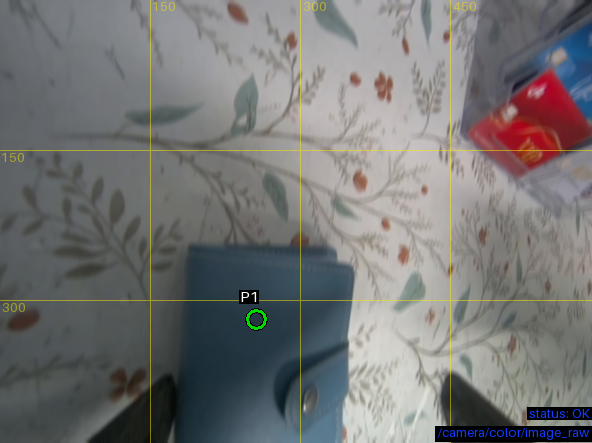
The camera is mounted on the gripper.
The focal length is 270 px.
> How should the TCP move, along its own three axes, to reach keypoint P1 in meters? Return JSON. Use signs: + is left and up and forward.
{"left_m": 0.018, "up_m": 0.018, "forward_m": 0.014}
